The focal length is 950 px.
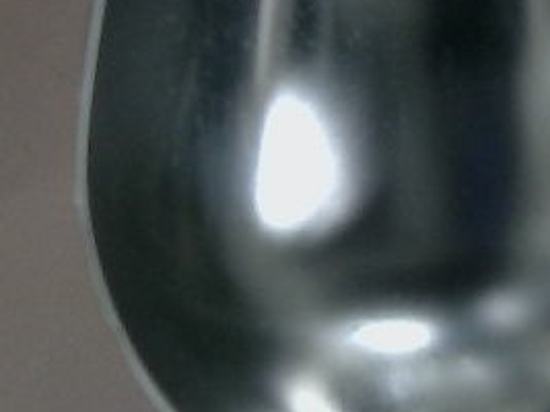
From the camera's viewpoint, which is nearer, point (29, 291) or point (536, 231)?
point (536, 231)

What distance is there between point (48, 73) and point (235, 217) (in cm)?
21.2

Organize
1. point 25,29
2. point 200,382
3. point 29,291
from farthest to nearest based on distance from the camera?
point 29,291 > point 25,29 > point 200,382

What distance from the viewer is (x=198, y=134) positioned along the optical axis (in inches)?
5.09

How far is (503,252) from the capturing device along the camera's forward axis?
129 millimetres

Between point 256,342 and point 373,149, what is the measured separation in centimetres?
3.1

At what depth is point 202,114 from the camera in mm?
129

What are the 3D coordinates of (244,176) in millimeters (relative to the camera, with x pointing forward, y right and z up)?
(129, -4, 4)

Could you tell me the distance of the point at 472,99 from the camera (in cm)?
13.1

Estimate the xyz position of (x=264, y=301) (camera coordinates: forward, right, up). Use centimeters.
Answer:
(12.8, -0.1, -1.3)

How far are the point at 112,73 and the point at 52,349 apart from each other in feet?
0.801

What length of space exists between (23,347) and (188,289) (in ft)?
0.800

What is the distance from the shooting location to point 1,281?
1.131ft

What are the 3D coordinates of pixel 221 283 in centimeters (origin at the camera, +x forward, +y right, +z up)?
(12.8, -0.7, -1.0)

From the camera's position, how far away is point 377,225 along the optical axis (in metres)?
0.130

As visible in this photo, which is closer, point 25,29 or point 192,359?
point 192,359

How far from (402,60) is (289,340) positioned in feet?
0.136

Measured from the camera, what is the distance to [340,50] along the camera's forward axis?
131 mm

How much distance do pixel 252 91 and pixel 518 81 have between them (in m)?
0.036

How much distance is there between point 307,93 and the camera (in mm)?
130

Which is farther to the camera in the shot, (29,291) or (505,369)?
(29,291)

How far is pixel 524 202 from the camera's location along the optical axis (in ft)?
0.424

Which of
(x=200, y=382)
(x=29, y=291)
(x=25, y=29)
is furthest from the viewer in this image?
(x=29, y=291)
